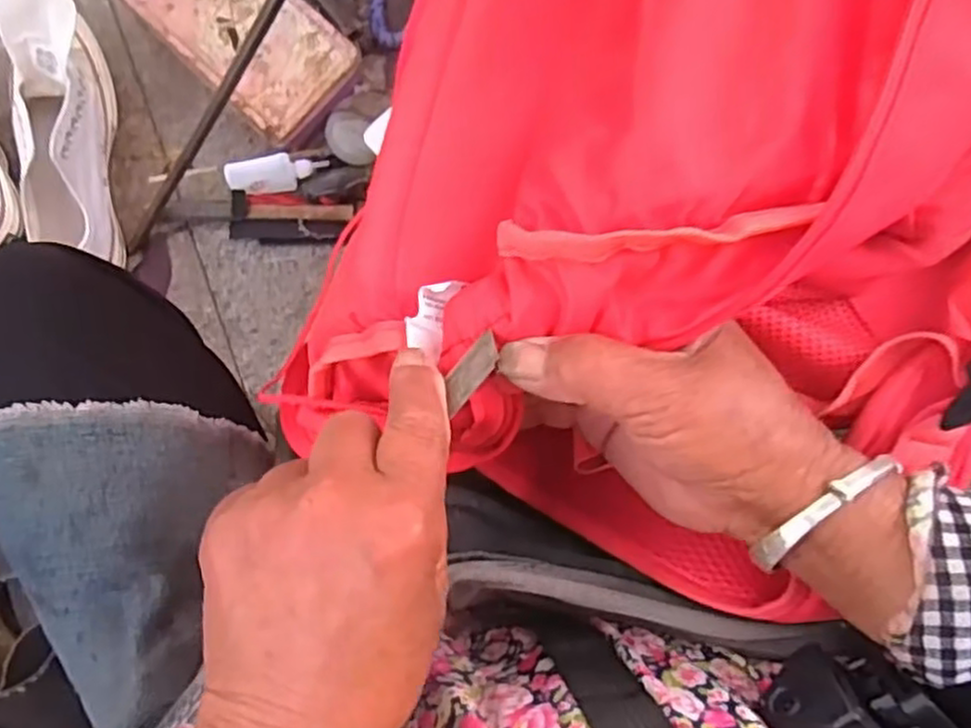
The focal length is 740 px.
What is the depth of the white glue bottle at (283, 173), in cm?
71.5
